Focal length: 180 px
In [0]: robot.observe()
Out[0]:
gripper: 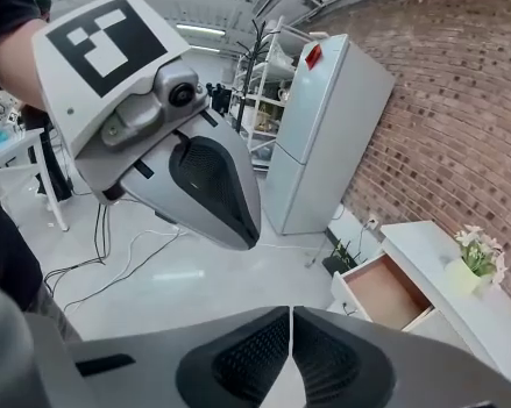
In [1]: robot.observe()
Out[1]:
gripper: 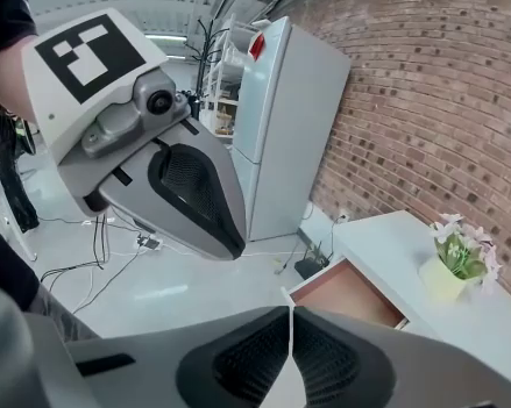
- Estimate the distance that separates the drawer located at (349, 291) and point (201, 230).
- 66 centimeters
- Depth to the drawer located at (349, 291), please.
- 55 centimeters
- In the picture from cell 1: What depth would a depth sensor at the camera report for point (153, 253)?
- 125 centimeters
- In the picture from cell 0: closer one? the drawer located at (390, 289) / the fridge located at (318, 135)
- The drawer
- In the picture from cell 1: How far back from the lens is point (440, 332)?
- 19 centimeters
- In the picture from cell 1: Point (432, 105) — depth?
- 57 centimeters
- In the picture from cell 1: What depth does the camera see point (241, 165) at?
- 132 centimeters
